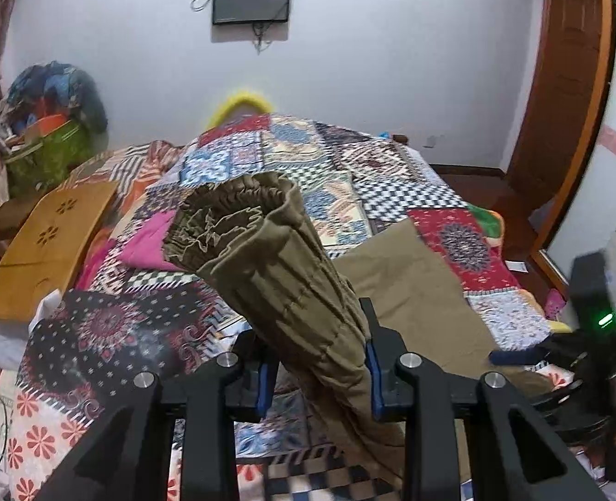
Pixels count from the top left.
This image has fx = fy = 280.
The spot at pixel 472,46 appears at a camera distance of 129 centimeters.
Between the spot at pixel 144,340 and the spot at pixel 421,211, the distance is 51 centimeters.
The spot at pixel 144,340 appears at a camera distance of 27 centimeters.
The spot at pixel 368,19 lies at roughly 116 centimeters from the camera.
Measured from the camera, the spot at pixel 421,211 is 52 centimeters away.
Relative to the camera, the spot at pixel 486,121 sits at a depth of 170 centimeters.
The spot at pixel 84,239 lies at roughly 52 centimeters from the camera.
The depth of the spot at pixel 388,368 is 8 centimeters.
